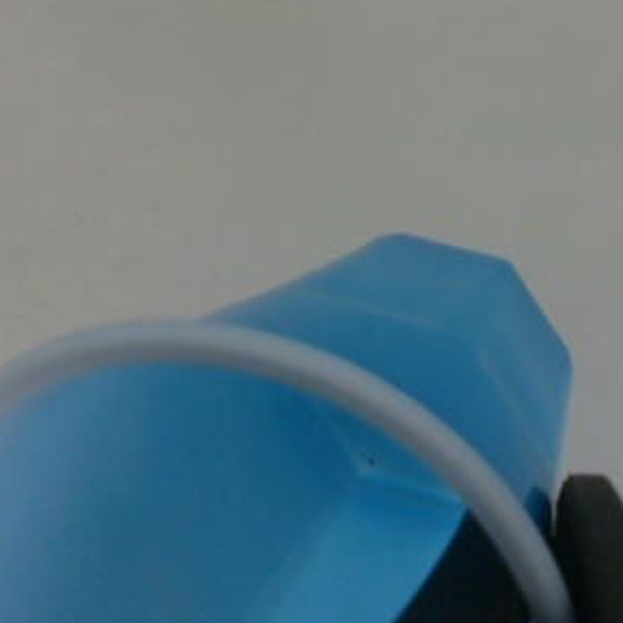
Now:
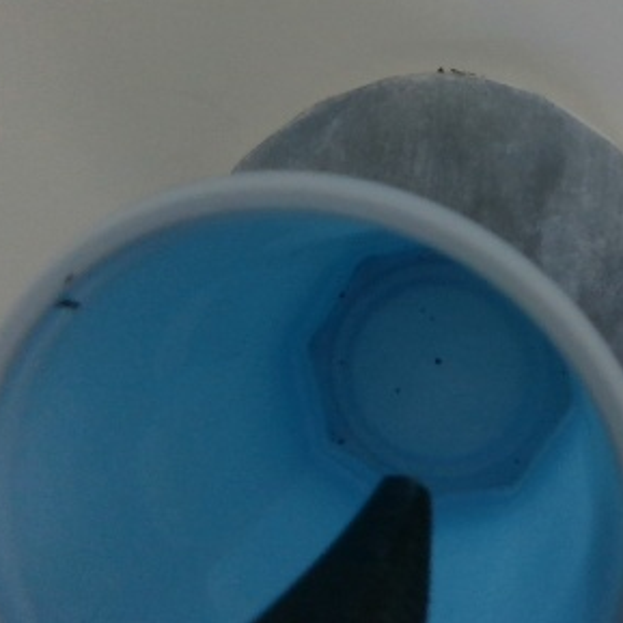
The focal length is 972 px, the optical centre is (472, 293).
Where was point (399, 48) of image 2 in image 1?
out of view
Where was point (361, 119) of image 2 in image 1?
out of view
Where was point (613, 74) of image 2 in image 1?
out of view
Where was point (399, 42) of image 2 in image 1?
out of view
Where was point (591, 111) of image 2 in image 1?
out of view
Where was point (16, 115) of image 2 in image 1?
out of view
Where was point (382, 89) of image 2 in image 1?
out of view
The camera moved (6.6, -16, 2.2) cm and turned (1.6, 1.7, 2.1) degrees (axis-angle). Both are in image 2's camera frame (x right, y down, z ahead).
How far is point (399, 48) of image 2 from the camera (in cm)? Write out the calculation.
In image 1: out of view, so can't triangulate
Depth by eye ≈ 16.4 cm
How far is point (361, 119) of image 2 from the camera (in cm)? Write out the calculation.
In image 1: out of view, so can't triangulate
Depth by eye ≈ 16.4 cm
